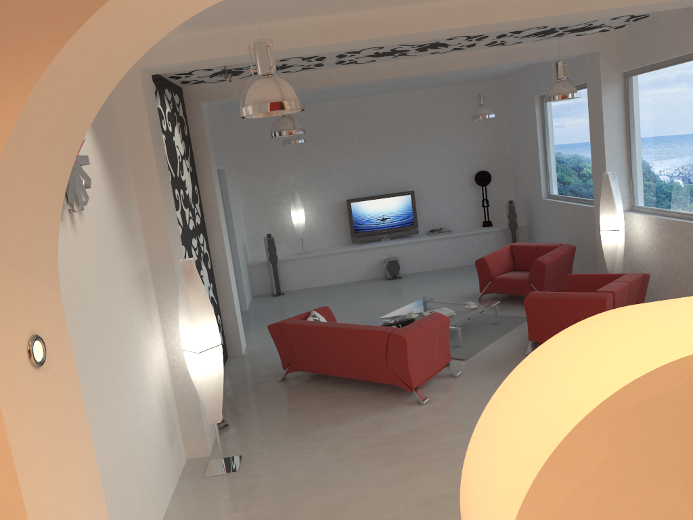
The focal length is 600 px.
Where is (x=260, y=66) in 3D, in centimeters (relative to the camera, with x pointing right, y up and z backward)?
(-48, 109, -338)

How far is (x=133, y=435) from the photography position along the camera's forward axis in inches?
158

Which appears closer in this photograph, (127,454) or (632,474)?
(632,474)

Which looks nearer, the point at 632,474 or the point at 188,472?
the point at 632,474

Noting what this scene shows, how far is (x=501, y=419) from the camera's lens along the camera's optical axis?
6.86 ft

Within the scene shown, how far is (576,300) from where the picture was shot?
20.1ft

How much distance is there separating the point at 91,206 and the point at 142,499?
1972 millimetres

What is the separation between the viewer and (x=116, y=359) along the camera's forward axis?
3.90 m

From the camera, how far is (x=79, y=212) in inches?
143

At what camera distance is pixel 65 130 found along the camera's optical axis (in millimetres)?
1818

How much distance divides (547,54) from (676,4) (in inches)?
103

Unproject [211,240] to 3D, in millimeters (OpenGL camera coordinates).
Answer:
(-1743, 249, -7747)

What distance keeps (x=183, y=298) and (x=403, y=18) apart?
111 inches

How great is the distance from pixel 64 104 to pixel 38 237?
0.44 metres

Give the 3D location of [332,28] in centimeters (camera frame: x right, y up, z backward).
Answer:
(-11, 183, -475)

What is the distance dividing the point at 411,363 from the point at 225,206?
5.53 metres

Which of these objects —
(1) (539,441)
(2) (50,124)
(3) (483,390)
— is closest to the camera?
(2) (50,124)

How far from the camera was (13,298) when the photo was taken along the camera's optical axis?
1737 millimetres

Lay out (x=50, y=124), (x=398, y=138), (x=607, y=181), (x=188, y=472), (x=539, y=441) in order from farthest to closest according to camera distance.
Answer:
(x=398, y=138) → (x=607, y=181) → (x=188, y=472) → (x=539, y=441) → (x=50, y=124)

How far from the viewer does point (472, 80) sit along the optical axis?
11293 mm

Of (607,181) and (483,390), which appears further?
(607,181)

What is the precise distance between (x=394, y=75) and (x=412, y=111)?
441 centimetres

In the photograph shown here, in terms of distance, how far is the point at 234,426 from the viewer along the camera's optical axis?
5793 millimetres
